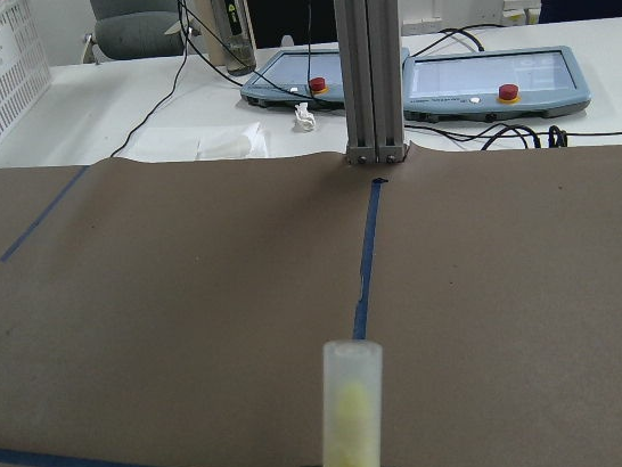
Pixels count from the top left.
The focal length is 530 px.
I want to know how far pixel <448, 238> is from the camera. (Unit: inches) about 19.7 inches
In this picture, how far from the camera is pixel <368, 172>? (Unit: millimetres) about 603 millimetres
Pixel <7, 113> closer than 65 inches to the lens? yep
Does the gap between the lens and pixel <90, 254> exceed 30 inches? nope
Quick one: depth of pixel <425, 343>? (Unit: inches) about 16.2 inches
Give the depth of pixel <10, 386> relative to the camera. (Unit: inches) about 17.1 inches
